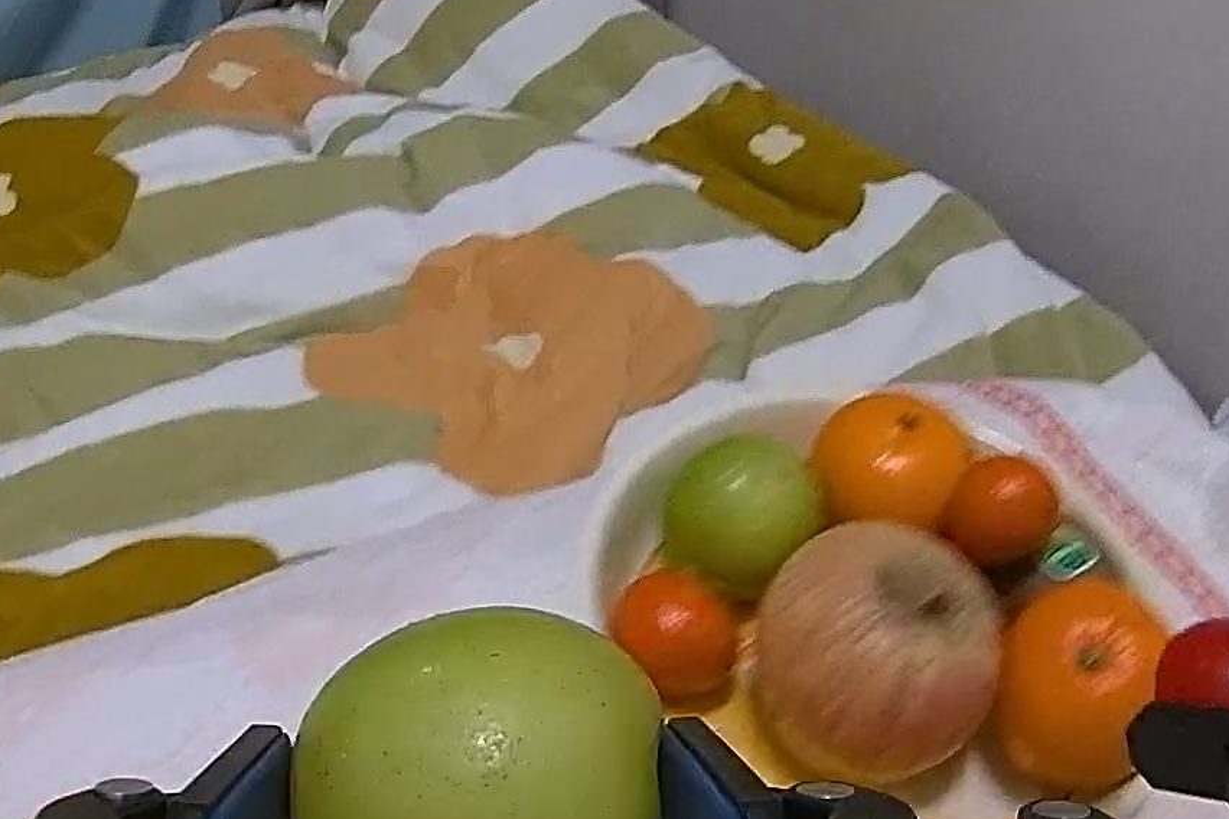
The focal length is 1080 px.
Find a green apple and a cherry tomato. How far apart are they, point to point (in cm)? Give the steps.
Green apple: at (476, 766), depth ≈ 13.0 cm
Cherry tomato: at (1221, 662), depth ≈ 17.8 cm
Gap across the image ≈ 15.0 cm
Depth gap = 17.8 - 13.0 = 4.8 cm
Total distance = √(gap across the image² + depth gap²) = √(15.0² + 4.8²) = 15.7 cm
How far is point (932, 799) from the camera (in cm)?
29.7
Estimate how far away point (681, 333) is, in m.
0.757
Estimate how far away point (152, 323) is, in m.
0.767
